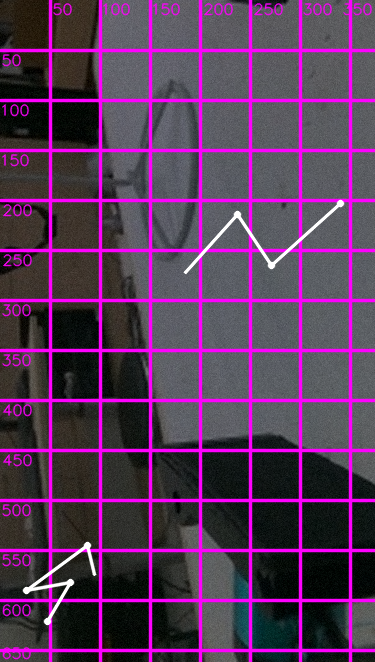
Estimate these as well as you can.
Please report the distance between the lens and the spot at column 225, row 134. 313 millimetres
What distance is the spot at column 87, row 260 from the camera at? 3099 millimetres
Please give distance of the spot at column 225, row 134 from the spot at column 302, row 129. 85 millimetres
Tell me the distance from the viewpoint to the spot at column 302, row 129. 238 millimetres
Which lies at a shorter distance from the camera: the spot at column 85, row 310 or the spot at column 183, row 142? the spot at column 183, row 142
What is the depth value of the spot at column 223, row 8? 305 millimetres
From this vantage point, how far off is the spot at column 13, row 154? 3289 millimetres
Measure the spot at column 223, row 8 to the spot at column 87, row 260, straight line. 2868 millimetres
